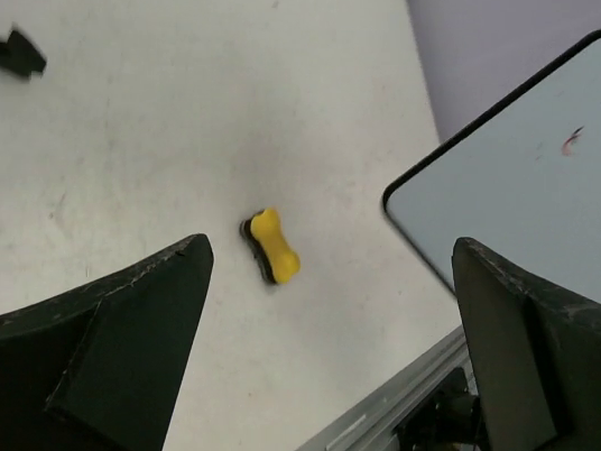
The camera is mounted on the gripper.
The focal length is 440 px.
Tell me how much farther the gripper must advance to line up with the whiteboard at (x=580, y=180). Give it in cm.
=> 14.0 centimeters
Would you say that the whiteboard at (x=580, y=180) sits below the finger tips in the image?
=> no
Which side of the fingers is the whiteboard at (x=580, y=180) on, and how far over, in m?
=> 0.183 meters to the right
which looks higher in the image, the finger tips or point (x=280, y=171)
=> point (x=280, y=171)
